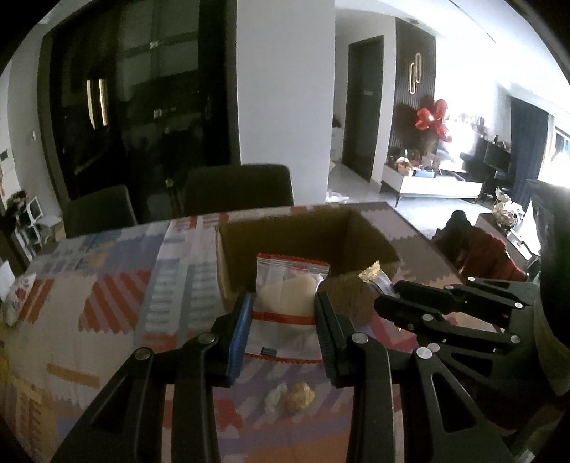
Operator: So how far away from us is the surface at [352, 170] in this picture (metres)?
Robot: Approximately 3.22 m.
Operator: Which is further off, the surface at [363, 84] or the surface at [334, 136]?
Robot: It would be the surface at [334, 136].
Operator: Does the camera see the surface at [430, 166] from a shorter distance than the surface at [177, 232]?
Robot: No
Operator: Is the surface at [420, 291] set back farther from the camera than the surface at [407, 229]?
Robot: No
